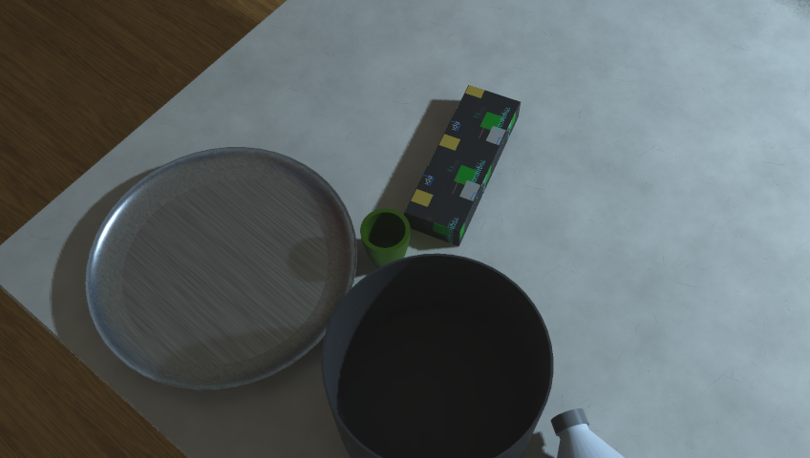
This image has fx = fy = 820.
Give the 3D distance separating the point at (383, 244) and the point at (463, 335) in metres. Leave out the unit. 0.12
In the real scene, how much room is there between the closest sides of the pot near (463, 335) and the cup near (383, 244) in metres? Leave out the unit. 0.04
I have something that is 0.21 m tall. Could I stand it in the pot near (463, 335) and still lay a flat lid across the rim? no
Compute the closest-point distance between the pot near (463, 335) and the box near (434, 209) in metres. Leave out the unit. 0.07
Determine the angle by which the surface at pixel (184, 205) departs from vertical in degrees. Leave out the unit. 90
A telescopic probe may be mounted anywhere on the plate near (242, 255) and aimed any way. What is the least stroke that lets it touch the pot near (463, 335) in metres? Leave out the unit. 0.02
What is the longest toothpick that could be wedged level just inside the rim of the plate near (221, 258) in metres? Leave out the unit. 0.26
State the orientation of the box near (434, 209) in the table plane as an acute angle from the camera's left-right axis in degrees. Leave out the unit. 66
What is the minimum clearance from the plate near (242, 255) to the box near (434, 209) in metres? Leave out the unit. 0.05
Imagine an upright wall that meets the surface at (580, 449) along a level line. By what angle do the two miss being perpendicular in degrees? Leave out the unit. 34
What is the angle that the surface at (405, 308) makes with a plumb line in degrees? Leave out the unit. 1
